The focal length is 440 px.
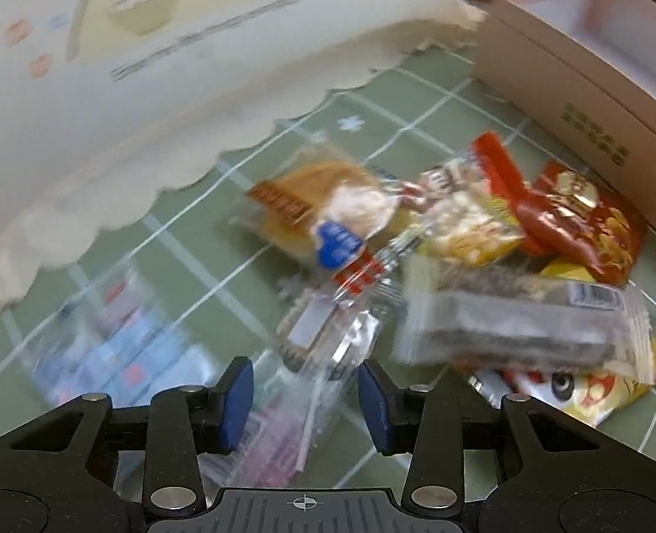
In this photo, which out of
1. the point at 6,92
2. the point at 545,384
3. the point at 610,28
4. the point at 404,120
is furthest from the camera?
the point at 610,28

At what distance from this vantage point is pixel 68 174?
211 mm

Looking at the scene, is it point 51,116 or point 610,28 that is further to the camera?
point 610,28

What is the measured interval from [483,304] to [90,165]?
8.25 inches

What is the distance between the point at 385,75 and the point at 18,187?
0.241m

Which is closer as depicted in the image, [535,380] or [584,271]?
[535,380]

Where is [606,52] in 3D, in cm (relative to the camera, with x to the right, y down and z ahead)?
(25.8, -19.3, 31.1)

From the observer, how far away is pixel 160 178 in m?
0.230

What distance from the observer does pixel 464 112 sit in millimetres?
260

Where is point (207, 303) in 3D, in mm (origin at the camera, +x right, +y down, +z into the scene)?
(-54, 17, 195)

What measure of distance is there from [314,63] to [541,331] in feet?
0.664

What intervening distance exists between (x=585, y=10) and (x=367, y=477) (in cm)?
40.6

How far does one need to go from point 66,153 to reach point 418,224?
188 mm

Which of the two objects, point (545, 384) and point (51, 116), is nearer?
point (545, 384)

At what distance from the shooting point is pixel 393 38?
275 millimetres

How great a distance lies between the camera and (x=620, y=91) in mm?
189

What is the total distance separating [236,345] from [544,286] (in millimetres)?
130

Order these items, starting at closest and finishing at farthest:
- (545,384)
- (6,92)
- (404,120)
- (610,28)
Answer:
1. (545,384)
2. (6,92)
3. (404,120)
4. (610,28)

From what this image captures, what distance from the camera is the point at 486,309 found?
15.7 centimetres

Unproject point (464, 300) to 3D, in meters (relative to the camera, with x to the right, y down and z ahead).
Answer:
(0.052, 0.013, 0.162)

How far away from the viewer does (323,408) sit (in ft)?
0.540

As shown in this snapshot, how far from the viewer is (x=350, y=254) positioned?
182 millimetres

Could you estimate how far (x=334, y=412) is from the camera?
0.168 metres
